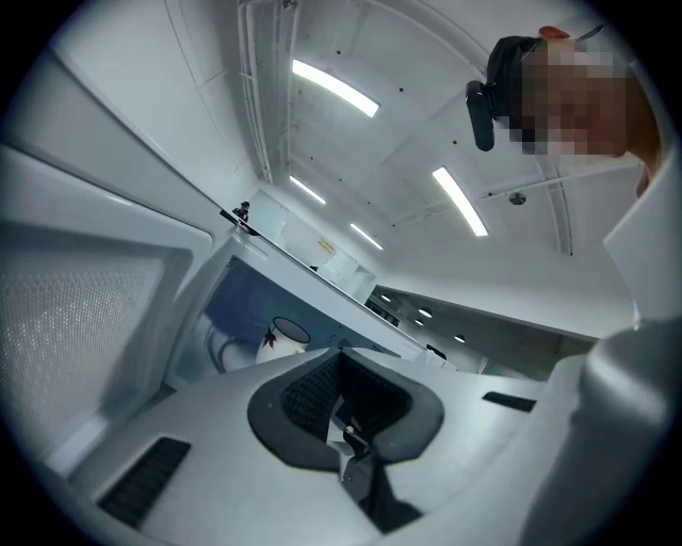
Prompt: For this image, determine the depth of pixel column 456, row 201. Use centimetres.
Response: 168.5 cm

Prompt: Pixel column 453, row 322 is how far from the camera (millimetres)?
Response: 4333 mm

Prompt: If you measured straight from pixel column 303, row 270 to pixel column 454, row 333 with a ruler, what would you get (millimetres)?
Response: 5920 mm

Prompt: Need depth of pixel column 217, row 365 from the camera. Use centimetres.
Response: 19.3 cm

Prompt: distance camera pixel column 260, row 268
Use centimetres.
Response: 15.5 cm

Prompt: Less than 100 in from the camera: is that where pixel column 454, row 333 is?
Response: no

